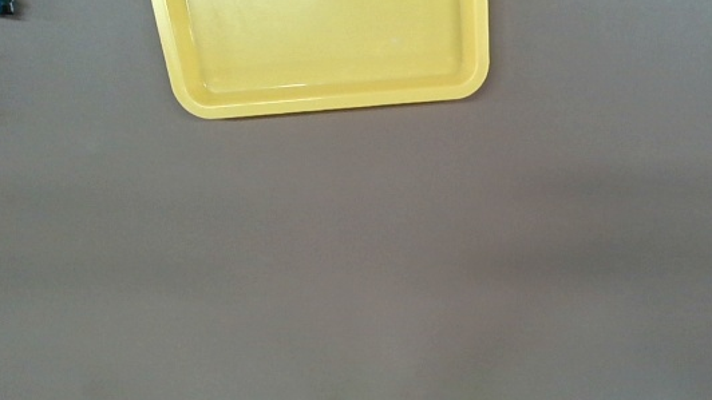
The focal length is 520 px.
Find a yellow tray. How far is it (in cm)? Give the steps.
Location: (291, 10)
Edge pixels: (155, 13), (486, 13)
Apparent span = 486 - 155 = 331 px
Physical span ~ 33.5 cm
Distance = focal length * physical span / apparent span = 520 * 33.5 / 331 = 52.6 cm
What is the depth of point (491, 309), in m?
0.673
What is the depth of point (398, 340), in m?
0.685
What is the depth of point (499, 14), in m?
0.548
